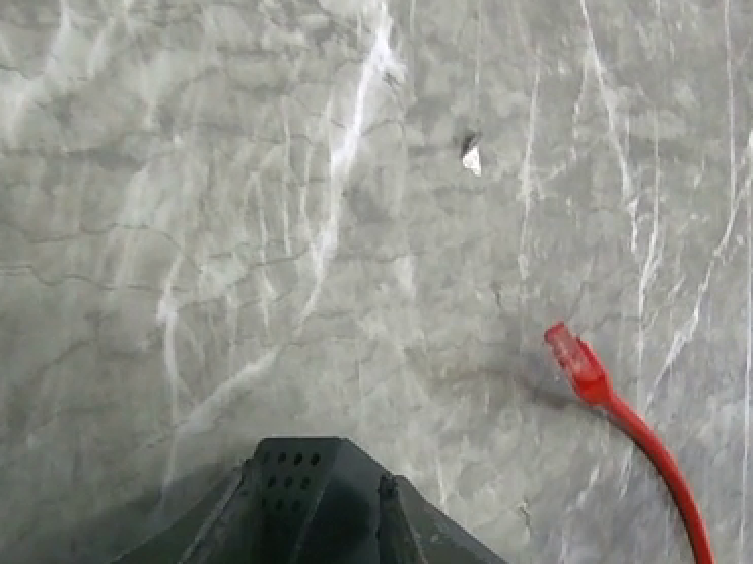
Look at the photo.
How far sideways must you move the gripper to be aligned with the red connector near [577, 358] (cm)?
right: 7.8
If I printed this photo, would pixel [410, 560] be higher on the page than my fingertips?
no
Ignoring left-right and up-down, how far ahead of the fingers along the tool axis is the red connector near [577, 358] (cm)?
9.2
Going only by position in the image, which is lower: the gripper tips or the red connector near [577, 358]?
the gripper tips
